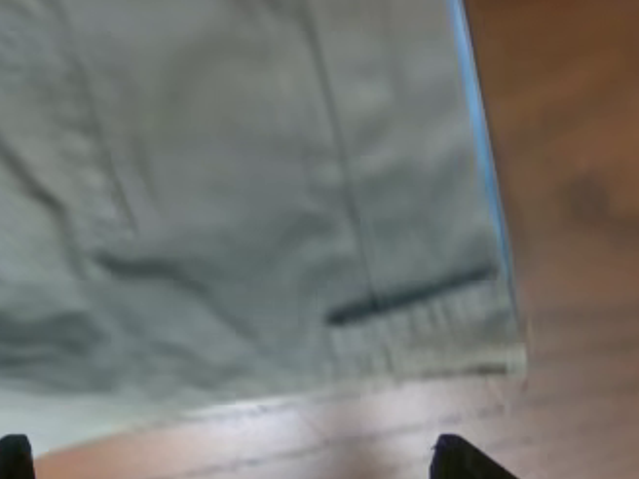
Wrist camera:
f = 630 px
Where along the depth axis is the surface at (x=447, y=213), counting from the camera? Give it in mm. Looks like 203mm.
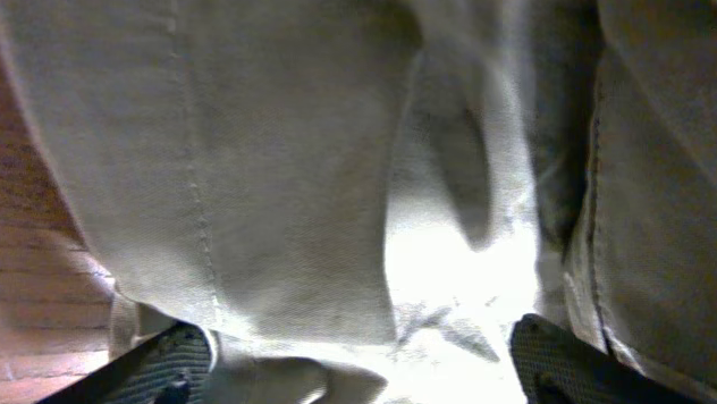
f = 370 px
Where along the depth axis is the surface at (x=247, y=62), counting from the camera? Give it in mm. Looks like 82mm.
